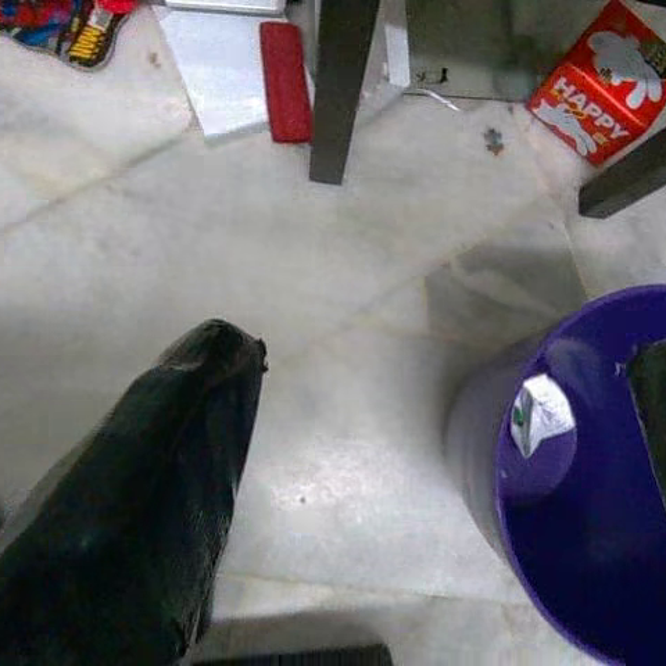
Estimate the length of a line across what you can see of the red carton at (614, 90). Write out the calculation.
Actual size ≈ 12.2 cm
Edge pixels: (569, 51), (651, 122)
Apparent size = √((651 - 569)² + (122 - 51)²) = 108 px
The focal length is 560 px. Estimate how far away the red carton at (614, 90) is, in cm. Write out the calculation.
Depth = focal length × actual size / apparent size = 560 × 12.2 / 108 = 63.3 cm
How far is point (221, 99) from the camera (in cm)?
60.4
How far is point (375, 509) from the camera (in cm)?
62.0
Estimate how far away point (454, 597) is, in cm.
63.1
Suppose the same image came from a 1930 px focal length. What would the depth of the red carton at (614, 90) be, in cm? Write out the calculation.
Depth = focal length × actual size / apparent size = 1930 × 12.2 / 108 = 218.0 cm
